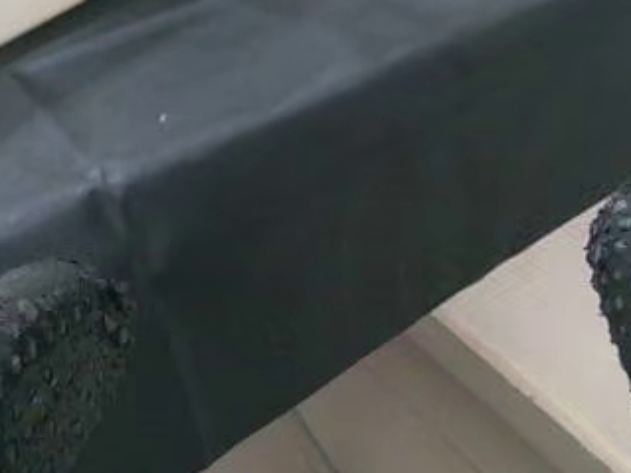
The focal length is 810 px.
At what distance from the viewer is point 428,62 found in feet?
0.872

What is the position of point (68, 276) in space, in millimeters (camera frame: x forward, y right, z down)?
(86, -27, 4)

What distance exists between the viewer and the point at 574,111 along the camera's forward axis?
32.1 cm

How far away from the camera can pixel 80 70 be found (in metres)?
0.252

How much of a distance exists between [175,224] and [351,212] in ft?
0.208

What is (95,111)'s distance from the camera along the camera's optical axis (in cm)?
23.5

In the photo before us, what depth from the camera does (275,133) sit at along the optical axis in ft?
0.781

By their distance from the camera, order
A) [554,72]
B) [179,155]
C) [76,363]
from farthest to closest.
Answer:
[554,72]
[179,155]
[76,363]

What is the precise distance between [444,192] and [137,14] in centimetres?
12.4

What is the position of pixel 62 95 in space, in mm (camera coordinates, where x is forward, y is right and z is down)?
(241, -77, -43)

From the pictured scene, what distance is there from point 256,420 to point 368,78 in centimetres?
11.7

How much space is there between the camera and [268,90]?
0.245 meters

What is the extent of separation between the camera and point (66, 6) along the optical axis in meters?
0.269

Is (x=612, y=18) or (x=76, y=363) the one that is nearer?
(x=76, y=363)

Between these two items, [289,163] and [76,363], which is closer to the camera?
[76,363]

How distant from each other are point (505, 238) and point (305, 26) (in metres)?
0.117

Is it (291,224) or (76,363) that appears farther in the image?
(291,224)

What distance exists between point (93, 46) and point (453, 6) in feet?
0.415

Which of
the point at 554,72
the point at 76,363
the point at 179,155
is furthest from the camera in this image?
the point at 554,72

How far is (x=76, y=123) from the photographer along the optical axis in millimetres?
231

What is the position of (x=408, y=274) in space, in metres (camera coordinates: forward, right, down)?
(0.290, 0.033, 0.013)

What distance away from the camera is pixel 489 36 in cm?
27.9

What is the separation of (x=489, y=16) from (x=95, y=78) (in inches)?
5.40
